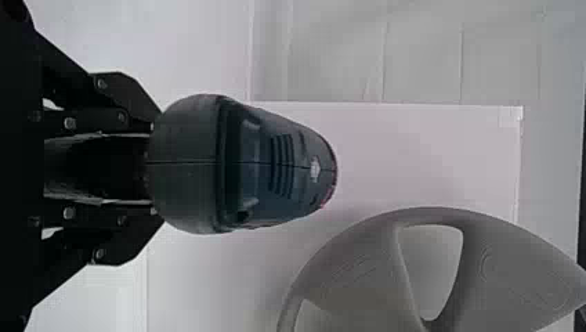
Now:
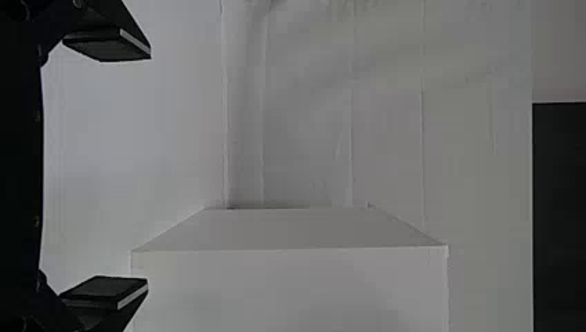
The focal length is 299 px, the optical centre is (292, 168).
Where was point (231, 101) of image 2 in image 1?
[256, 35]
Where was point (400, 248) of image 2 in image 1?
[463, 106]
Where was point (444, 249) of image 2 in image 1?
[517, 110]
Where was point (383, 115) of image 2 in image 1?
[418, 56]
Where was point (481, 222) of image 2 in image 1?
[522, 177]
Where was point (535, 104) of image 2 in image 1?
out of view
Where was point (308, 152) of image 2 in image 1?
[336, 93]
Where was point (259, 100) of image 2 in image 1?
[285, 35]
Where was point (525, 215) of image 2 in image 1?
[573, 172]
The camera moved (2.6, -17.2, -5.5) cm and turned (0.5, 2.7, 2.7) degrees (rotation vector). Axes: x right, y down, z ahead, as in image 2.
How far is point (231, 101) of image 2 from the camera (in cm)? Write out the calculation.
Match in image 1: (256, 35)
Lens distortion: small
Corrected for the turn = (256, 35) rotated by (-0.5, -2.7, -2.7) degrees = (236, 39)
Parallax in y = 39 - 101 = -62 px
Pixels from centre = 39 - 168 = -129 px
Depth = (focal length × move down - pixels from centre × move ahead) / parallax = (299 × (-17.2) - (-129) × (-5.5)) / (-62) = (-5142.8 - 709.5) / (-62) = -5852.3 / (-62) = 94.4 cm
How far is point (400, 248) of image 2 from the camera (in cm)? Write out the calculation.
Match in image 1: (463, 106)
Lens distortion: small
Corrected for the turn = (463, 106) rotated by (-0.5, -2.7, -2.7) degrees = (442, 103)
Parallax in y = 103 - 248 = -145 px
Pixels from centre = 103 - 168 = -65 px
Depth = (focal length × move down - pixels from centre × move ahead) / parallax = (299 × (-17.2) - (-65) × (-5.5)) / (-145) = (-5142.8 - 357.5) / (-145) = -5500.3 / (-145) = 37.9 cm
